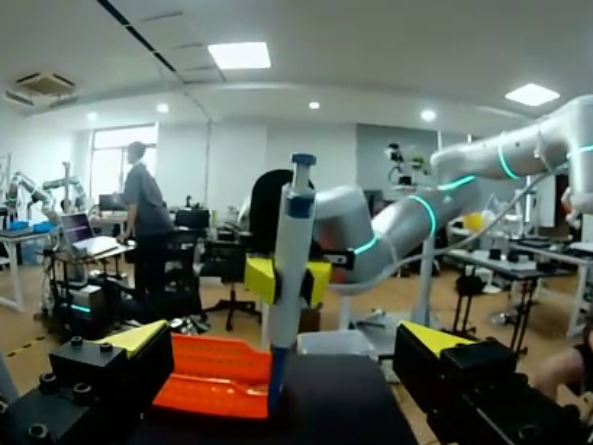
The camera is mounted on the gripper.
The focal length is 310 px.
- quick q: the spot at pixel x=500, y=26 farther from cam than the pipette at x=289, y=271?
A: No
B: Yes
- B
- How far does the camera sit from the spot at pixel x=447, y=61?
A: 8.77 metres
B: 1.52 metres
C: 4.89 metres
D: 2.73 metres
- D
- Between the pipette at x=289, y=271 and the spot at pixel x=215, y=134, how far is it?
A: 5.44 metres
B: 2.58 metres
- A
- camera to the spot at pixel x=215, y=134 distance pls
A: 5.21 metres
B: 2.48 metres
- A
